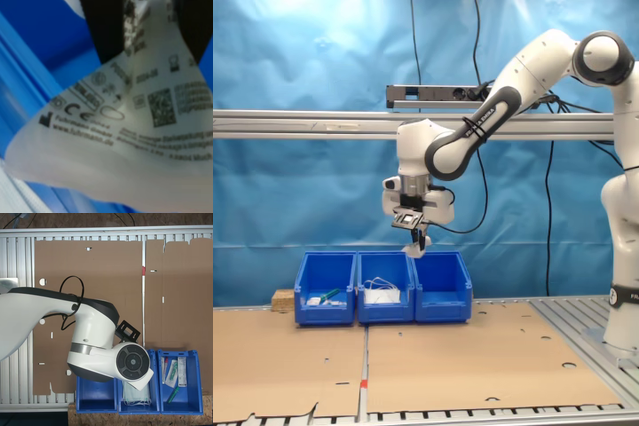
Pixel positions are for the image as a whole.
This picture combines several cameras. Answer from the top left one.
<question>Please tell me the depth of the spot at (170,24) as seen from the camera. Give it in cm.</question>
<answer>10 centimeters from the camera.</answer>
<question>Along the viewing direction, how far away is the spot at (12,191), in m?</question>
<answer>Estimated at 0.29 meters.</answer>
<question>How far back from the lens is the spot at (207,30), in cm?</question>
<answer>10 centimeters or so.</answer>
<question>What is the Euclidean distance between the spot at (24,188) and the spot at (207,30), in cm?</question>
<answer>roughly 23 centimeters</answer>
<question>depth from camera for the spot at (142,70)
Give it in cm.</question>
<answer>Roughly 11 centimeters.</answer>
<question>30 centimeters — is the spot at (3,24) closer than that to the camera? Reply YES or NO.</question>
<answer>YES</answer>
